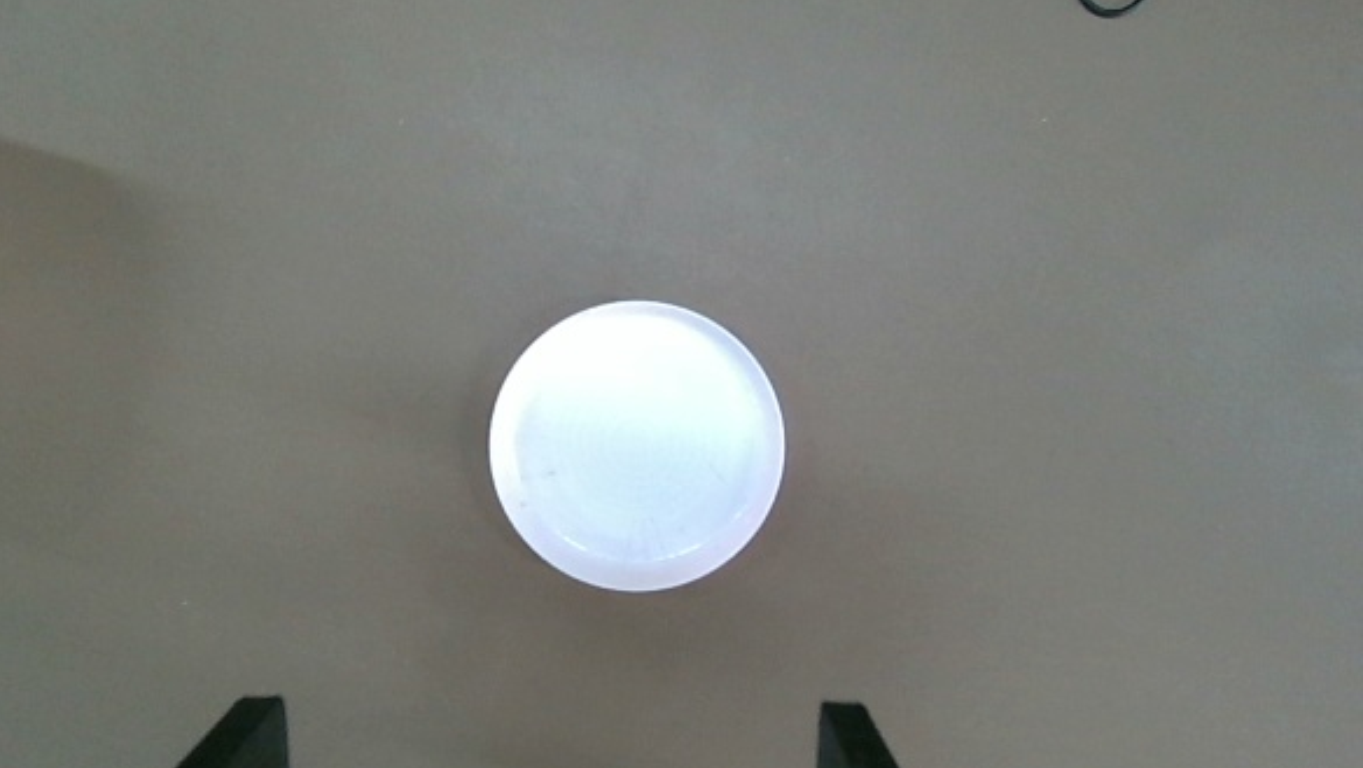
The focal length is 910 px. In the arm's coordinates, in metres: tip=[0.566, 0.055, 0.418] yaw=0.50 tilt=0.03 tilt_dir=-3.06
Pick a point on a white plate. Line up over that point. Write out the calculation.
White plate: at (638, 444)
Spot straight below the gripper: (614, 421)
Error right in the image ≈ 0.015 m
Error up in the image ≈ -0.016 m
Image right, in the arm's axes = (cos(yaw), sin(yaw)) = (cos(0.50), sin(0.50)) = (0.878, 0.479)
Image up, in the arm's axes = (-sin(yaw), cos(yaw)) = (-0.479, 0.878)
Move = error right × image right + error up × image up = 0.015 × (0.878, 0.479) + (-0.016) × (-0.479, 0.878) = (0.021, -0.007) m
New position = tip + move = (0.566, 0.055) + (0.021, -0.007) = (0.587, 0.048) m
Distance to move = √(0.021² + (-0.007)²) = 0.022 m
Lined up already (within 0.02 m)? 0.022 ≥ 0.02, so no
